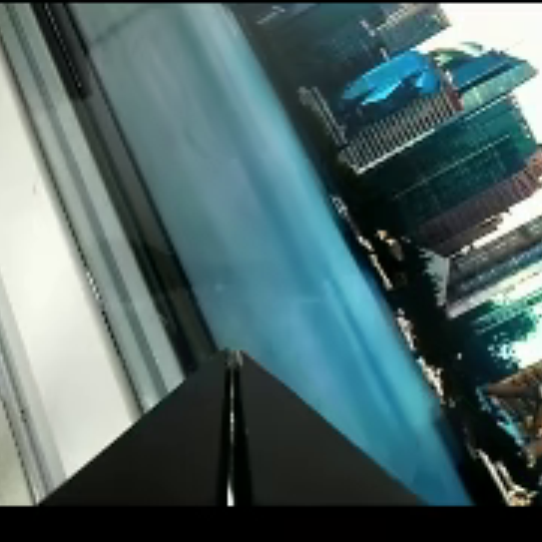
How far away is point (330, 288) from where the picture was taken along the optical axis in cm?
47.2

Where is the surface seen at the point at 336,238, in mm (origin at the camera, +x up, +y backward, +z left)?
(23, -479, -45)

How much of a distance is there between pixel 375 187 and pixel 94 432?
0.272 m

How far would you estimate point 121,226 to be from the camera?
0.546 meters

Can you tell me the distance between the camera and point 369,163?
486mm

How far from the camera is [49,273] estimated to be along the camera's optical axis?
21.85 inches

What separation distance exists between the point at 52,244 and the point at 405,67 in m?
0.310

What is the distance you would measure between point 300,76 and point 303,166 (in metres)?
0.072

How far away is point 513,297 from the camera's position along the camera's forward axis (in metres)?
0.438

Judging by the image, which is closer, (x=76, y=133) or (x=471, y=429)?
(x=471, y=429)

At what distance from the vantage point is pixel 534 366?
1.394 feet

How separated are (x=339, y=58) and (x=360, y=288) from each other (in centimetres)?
17.5

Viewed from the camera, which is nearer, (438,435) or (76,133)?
(438,435)

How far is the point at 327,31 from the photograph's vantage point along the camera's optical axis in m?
0.523

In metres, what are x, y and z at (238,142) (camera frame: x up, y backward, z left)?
(0.097, -0.522, 0.025)

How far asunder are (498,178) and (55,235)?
13.62 inches

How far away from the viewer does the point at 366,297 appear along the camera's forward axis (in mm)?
463

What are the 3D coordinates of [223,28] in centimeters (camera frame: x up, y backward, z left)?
(19.4, -55.4, 3.9)

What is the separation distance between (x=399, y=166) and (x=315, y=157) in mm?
60

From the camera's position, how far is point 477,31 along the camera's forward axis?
0.488 m
